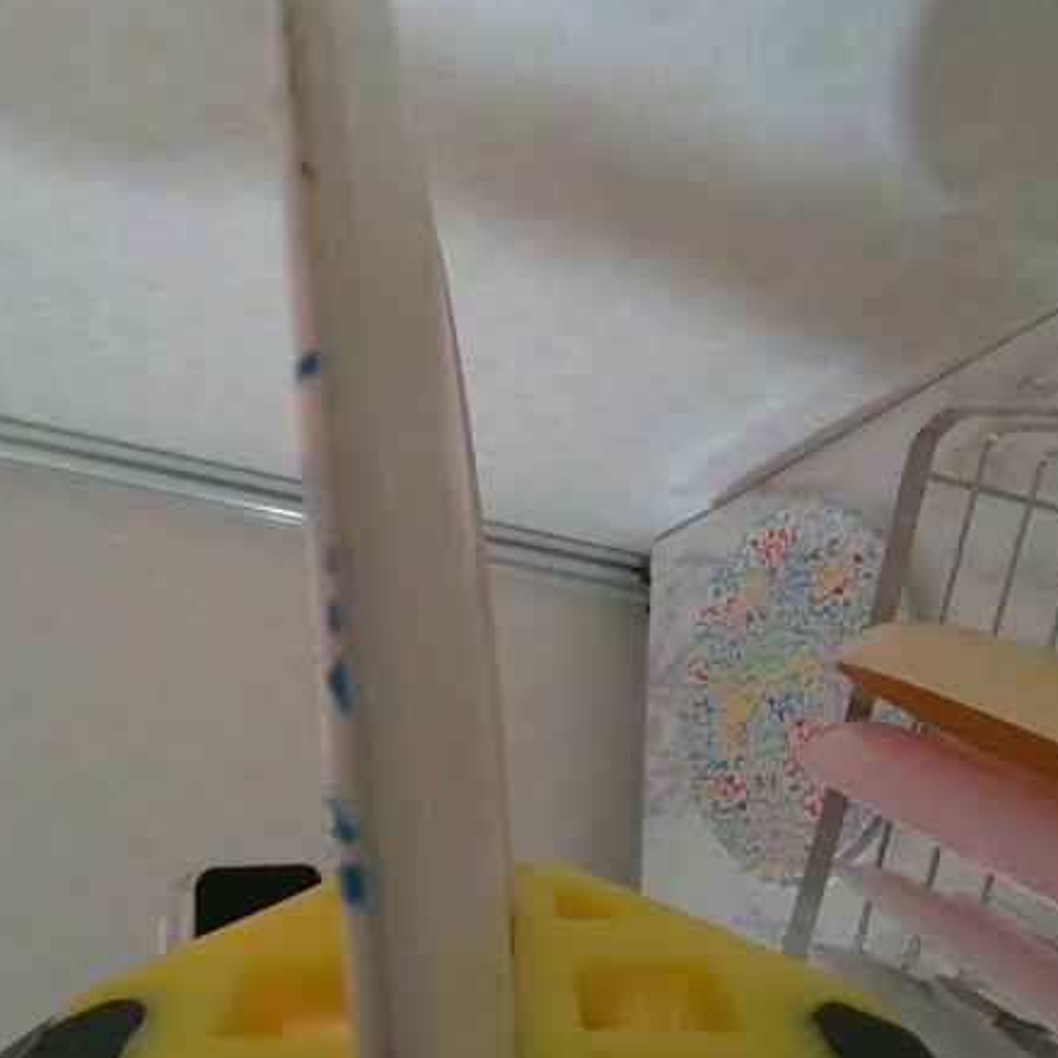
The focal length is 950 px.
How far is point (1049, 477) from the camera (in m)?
0.50
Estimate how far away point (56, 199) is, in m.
0.48
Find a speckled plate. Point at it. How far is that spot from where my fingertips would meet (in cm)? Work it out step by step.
Where the fingertips would meet: at (481, 904), depth ≈ 9.3 cm
Speckled plate: at (795, 588), depth ≈ 65.8 cm
Forward = object depth − fingertip depth = 65.8 − 9.3 = 56.5 cm
Right of the fingertips ≈ 22.2 cm
Down from the fingertips ≈ -0.1 cm
Distance = √(forward² + right² + down²) = √(56.5² + 22.2² + (-0.1)²) = 60.7 cm
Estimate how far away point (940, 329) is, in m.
0.54
